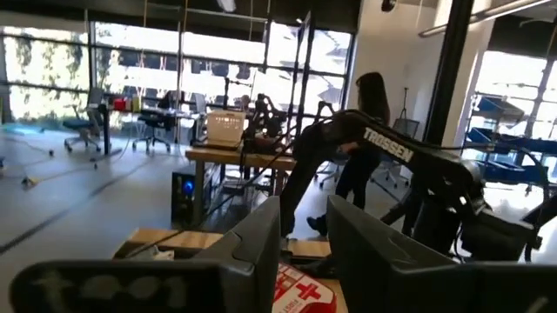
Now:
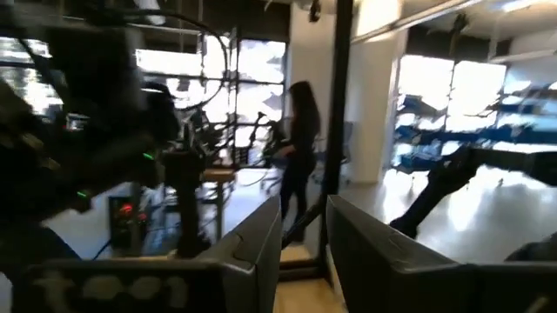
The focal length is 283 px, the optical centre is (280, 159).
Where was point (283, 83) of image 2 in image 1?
[346, 75]
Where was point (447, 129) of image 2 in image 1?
[535, 136]
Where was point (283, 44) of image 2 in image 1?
[348, 35]
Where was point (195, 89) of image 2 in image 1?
[257, 77]
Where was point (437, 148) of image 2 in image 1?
[515, 157]
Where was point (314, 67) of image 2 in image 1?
[382, 59]
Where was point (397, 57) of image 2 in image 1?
[479, 51]
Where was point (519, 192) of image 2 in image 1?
out of view
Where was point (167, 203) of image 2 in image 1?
[224, 185]
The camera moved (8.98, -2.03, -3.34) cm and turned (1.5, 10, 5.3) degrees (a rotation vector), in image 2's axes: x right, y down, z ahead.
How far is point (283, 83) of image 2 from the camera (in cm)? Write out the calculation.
In image 1: (346, 75)
Lens distortion: small
With the camera's turn undone = (346, 75) rotated by (-1.5, -10, -5.3) degrees = (288, 81)
Parallax in x = 288 - 283 = 5 px, too small to triangulate
Estimated depth ≈ 488.4 cm
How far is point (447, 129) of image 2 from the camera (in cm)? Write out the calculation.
In image 1: (535, 136)
Lens distortion: small
With the camera's turn undone = (535, 136) rotated by (-1.5, -10, -5.3) degrees = (454, 127)
Parallax in x = 454 - 447 = 7 px, too small to triangulate
Estimated depth ≈ 504.5 cm
